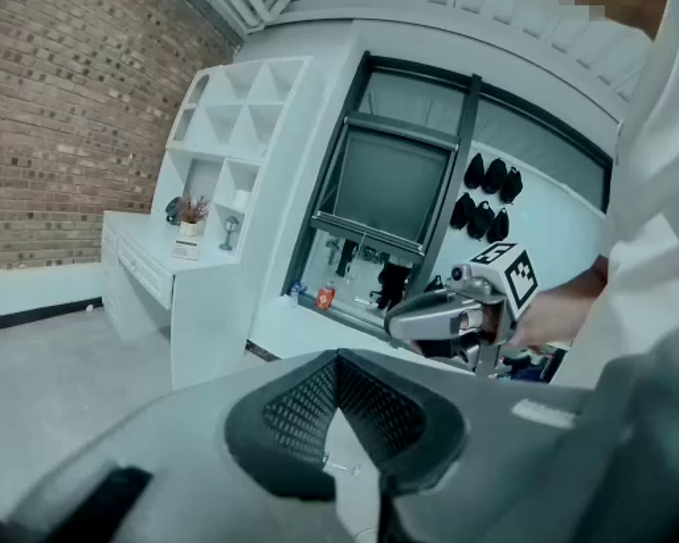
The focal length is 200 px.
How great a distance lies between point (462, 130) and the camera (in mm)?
1104

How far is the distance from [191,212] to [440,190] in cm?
162.4

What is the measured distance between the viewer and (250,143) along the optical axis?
1.00 meters

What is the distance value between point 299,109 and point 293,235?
824 millimetres

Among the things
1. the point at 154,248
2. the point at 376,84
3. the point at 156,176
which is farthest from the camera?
the point at 376,84

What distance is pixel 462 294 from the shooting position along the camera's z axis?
0.22 m

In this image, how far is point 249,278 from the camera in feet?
3.58

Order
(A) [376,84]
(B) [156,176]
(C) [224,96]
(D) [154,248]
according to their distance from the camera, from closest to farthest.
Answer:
(D) [154,248], (C) [224,96], (B) [156,176], (A) [376,84]

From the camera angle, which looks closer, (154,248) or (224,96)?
(154,248)

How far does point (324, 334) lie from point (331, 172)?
1.19 metres

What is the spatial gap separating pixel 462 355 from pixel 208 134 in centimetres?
171.0

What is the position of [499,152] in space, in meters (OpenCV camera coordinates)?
(1.241, -0.877, 1.146)

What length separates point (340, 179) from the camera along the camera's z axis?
59.64 inches

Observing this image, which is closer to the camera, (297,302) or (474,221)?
(474,221)

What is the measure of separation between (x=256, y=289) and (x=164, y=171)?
3.782ft

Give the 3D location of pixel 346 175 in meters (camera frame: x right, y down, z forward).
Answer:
(0.059, -0.776, 1.505)

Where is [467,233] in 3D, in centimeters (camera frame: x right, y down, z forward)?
(93.8, -26.2, 130.8)

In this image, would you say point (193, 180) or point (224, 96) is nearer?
point (224, 96)

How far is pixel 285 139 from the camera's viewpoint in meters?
0.88

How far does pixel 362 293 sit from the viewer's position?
1613 millimetres

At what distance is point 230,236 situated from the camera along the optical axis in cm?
104.5

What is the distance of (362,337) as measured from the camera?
1471mm

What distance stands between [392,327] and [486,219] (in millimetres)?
1458
